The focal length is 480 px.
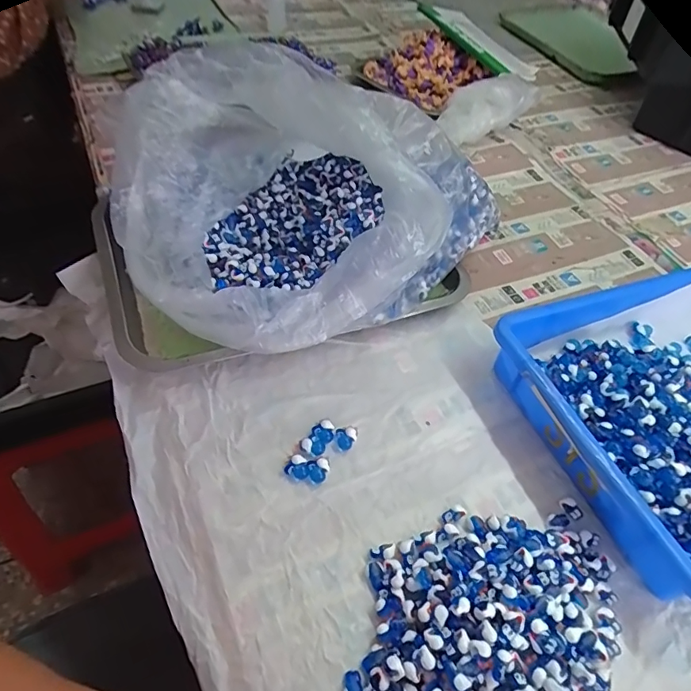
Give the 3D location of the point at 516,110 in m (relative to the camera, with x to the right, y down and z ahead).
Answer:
(0.249, -0.342, 0.699)

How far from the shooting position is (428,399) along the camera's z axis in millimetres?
425

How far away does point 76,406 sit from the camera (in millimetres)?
606

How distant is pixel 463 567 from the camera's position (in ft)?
1.061

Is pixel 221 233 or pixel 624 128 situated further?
pixel 624 128

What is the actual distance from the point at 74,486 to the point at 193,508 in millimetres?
796

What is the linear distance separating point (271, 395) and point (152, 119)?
0.273 metres

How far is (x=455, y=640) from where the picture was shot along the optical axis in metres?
0.288

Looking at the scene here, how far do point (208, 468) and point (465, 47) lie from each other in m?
0.770

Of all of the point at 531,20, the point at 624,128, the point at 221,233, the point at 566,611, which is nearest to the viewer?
the point at 566,611

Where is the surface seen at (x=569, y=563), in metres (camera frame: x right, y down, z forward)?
(0.158, 0.155, 0.339)

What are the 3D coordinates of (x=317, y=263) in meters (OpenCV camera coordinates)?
(-0.029, -0.084, 0.493)

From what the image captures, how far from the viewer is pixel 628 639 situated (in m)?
0.321

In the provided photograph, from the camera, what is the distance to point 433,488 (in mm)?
376

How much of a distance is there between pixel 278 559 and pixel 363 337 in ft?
0.695

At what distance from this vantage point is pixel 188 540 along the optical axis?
33.5cm

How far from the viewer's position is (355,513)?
1.168 ft

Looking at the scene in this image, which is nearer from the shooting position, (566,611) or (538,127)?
(566,611)

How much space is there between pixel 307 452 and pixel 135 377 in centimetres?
16.0

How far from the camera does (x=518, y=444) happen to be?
408 millimetres

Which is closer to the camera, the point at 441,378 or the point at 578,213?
the point at 441,378

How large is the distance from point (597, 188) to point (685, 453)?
444mm

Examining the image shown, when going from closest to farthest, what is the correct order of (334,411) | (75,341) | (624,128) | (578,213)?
(334,411), (578,213), (75,341), (624,128)
